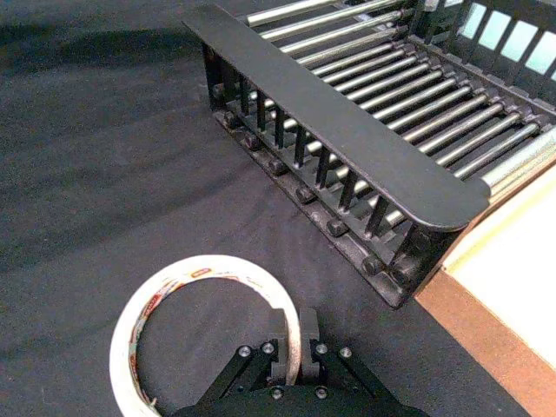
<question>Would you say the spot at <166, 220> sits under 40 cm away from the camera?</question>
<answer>yes</answer>
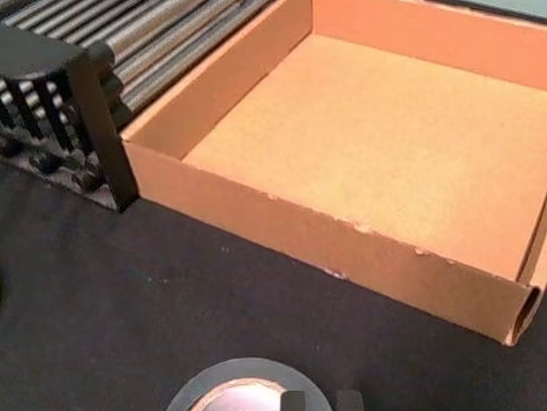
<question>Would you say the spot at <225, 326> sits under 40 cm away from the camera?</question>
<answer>yes</answer>
